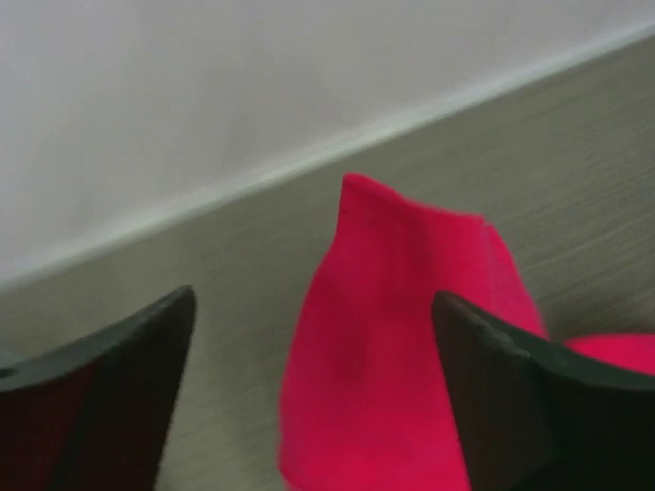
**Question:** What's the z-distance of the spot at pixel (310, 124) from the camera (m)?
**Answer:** 0.433

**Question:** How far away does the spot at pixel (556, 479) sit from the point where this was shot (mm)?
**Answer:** 76

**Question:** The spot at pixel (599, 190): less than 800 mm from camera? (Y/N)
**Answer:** Y

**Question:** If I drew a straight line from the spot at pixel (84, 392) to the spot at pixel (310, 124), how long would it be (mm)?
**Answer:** 387

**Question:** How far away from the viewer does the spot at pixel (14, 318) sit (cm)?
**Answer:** 45.1

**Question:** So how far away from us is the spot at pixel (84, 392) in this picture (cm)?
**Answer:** 7.8

